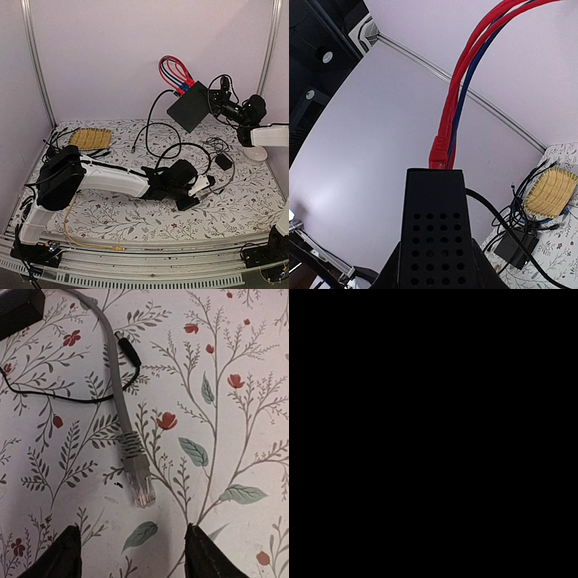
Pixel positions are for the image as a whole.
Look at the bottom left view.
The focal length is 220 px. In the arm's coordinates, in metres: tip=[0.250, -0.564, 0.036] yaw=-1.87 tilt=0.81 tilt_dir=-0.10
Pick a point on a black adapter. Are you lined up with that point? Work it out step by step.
Black adapter: pixel (12, 310)
Where the gripper would land if lowered straight down: (144, 528)
Gap right in the image ≈ -0.124 m
Gap up in the image ≈ 0.188 m
Image right, in the arm's axes = (cos(yaw), sin(yaw)) = (cos(-1.87), sin(-1.87)) = (-0.295, -0.956)
Image up, in the arm's axes = (-sin(yaw), cos(yaw)) = (0.956, -0.295)
Move = gap right · image right + gap up · image up = -0.124 · (-0.295, -0.956) + 0.188 · (0.956, -0.295) = (0.216, 0.063) m
New position = tip + move = (0.250, -0.564) + (0.216, 0.063) = (0.466, -0.501) m
Length of the move = √(0.216² + 0.063²) = 0.225 m
Lined up (within 0.02 m)? 0.225 ≥ 0.02, so no
